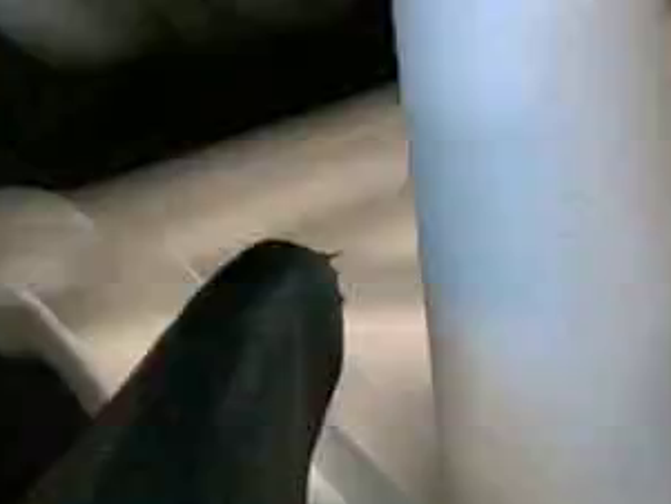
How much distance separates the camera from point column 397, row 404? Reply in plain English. Point column 397, row 404 is at a depth of 30.7 centimetres.
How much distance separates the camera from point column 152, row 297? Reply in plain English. Point column 152, row 297 is at a depth of 33.9 centimetres.
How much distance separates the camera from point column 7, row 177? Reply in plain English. Point column 7, row 177 is at a depth of 45.2 centimetres.
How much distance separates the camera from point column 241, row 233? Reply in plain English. Point column 241, row 233 is at a depth of 37.3 centimetres.
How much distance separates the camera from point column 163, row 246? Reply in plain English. Point column 163, row 246 is at a depth of 36.1 centimetres.
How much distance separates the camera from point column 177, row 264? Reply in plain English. Point column 177, row 264 is at a depth of 35.4 centimetres.
